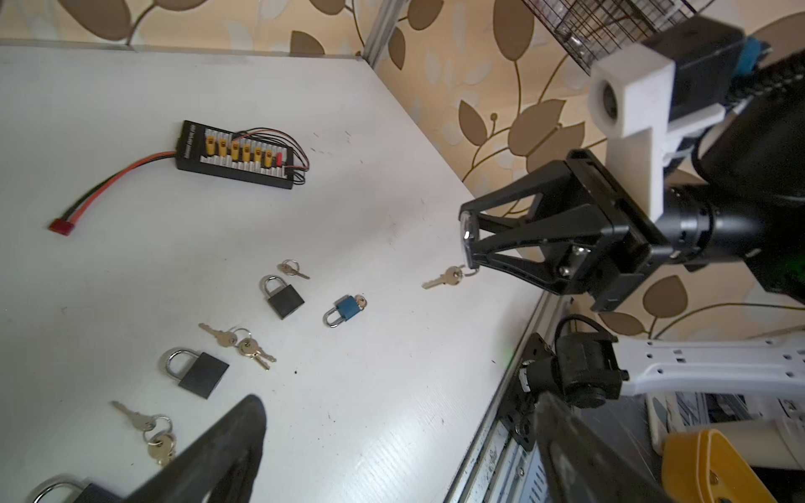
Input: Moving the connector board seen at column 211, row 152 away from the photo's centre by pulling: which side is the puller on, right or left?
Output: Left.
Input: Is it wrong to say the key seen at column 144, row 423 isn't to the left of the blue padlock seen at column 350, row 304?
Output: Yes.
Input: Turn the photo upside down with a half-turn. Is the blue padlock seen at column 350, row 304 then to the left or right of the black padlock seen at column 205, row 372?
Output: Left.
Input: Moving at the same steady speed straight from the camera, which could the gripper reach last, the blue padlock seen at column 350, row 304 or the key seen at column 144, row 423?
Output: The blue padlock.
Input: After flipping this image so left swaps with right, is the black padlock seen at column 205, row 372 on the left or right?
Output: Right.
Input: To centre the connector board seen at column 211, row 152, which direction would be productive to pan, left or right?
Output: Left.
